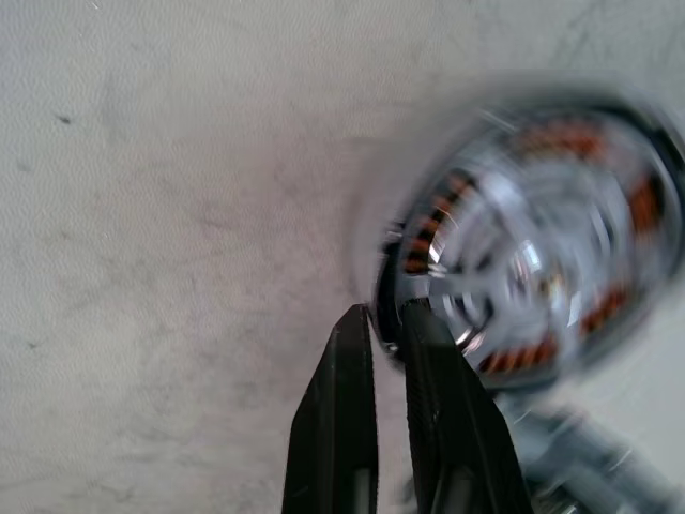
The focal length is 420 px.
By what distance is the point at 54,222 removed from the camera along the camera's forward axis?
0.110 meters

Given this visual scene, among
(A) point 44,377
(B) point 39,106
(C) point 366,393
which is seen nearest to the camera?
(C) point 366,393

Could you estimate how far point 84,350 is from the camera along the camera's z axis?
0.402 ft

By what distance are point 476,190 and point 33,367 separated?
0.131 metres

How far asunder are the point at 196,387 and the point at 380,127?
100 mm

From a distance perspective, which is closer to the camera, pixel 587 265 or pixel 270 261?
pixel 587 265

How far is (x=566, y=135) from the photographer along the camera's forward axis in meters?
0.101

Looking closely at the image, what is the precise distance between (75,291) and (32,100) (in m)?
0.050

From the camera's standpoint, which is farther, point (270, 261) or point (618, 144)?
point (270, 261)

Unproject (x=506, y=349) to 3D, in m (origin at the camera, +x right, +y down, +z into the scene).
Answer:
(0.044, 0.024, 0.109)

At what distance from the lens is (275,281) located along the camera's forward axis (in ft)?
0.437

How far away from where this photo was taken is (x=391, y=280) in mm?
104

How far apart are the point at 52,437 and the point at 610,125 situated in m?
0.180

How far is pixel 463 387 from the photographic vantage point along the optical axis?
0.071 metres

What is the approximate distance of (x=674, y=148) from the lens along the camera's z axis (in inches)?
4.26

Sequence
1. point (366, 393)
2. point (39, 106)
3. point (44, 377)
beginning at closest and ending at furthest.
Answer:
point (366, 393) < point (39, 106) < point (44, 377)

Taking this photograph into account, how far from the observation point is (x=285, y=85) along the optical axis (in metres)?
0.112

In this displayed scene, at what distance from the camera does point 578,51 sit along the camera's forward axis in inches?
4.97

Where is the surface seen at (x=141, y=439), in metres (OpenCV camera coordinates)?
(-0.064, 0.060, 0.137)

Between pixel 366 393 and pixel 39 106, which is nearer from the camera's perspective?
pixel 366 393

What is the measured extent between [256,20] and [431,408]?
0.098 metres

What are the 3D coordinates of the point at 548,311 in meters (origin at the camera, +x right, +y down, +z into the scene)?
(0.054, 0.013, 0.107)
